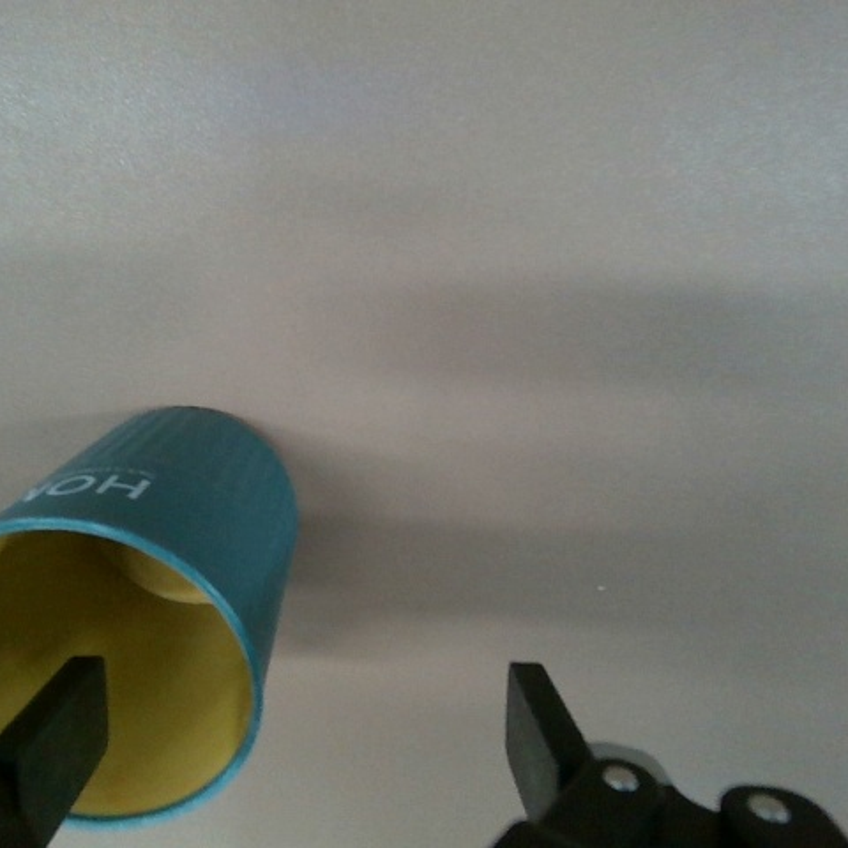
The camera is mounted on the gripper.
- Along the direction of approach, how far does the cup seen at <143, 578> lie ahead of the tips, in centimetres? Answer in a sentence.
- For the fingertips to be even with the cup seen at <143, 578>, the arm must advance 8.4 centimetres.
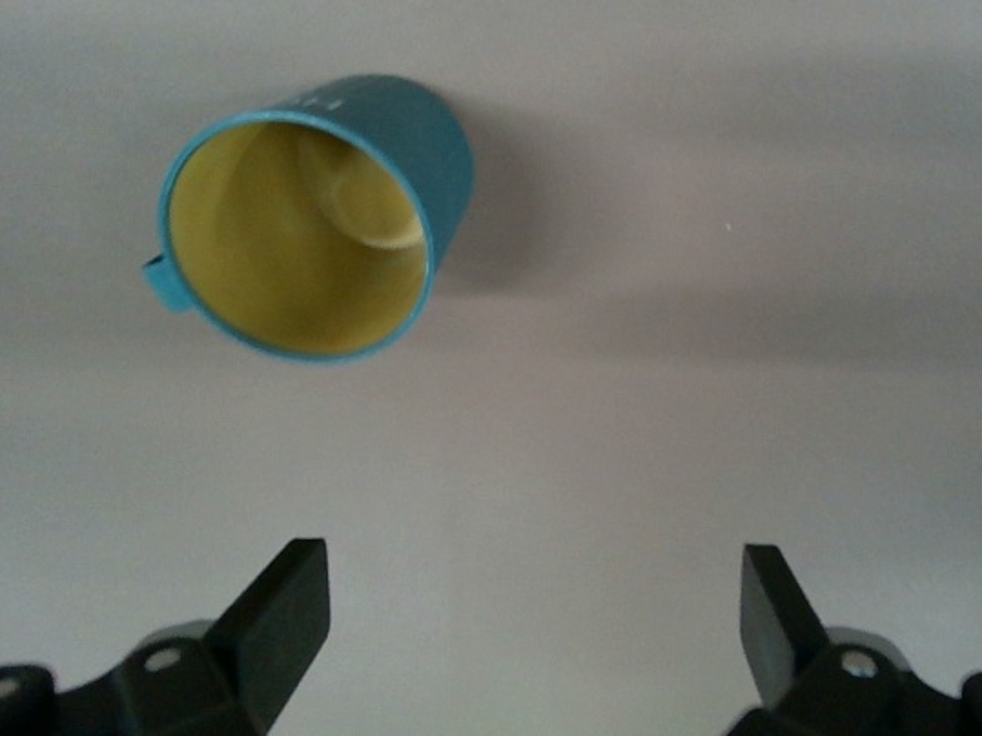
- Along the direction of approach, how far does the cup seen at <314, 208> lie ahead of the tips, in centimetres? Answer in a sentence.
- For the fingertips to be even with the cup seen at <314, 208>, the arm must advance 15.1 centimetres.
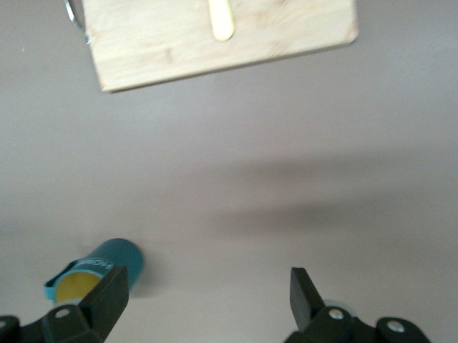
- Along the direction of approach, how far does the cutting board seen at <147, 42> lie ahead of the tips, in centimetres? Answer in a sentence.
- For the fingertips to be even with the cutting board seen at <147, 42>, the arm must advance 21.4 centimetres.
